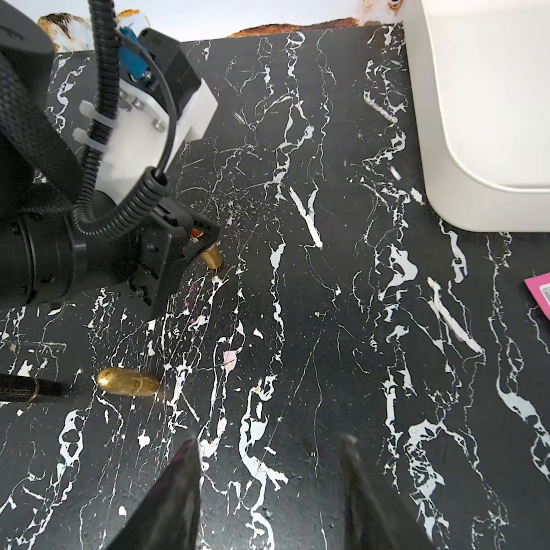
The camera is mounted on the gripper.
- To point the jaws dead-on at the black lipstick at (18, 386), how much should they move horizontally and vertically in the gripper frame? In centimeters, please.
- left: 21.2 cm; down: 10.1 cm
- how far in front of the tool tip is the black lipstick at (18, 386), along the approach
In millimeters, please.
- 127 mm
